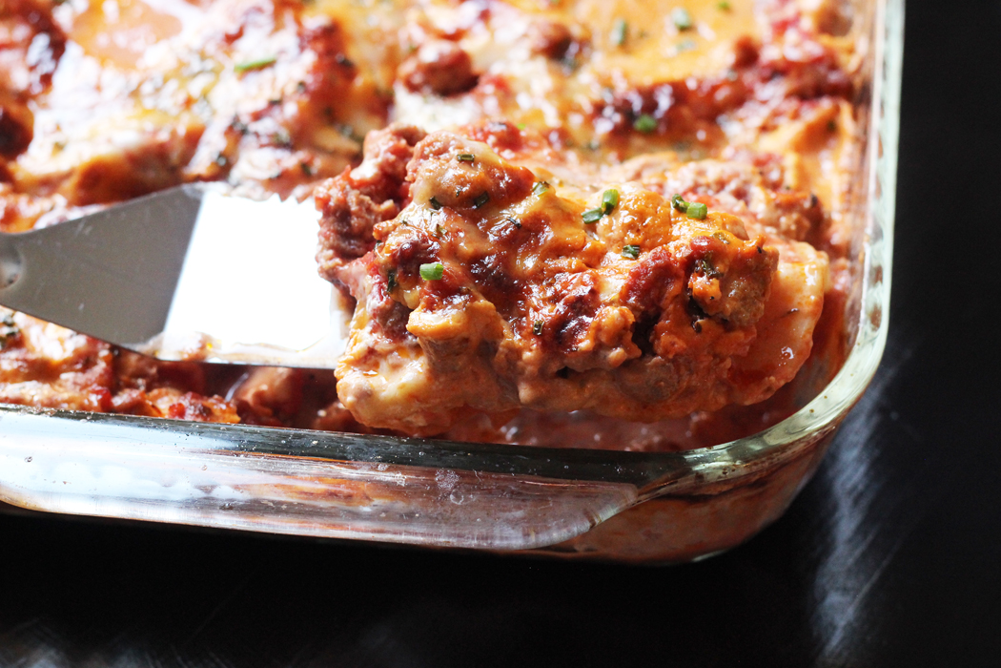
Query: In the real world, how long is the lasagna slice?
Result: About 100 mm
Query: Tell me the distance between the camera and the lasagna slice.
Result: About 254 mm
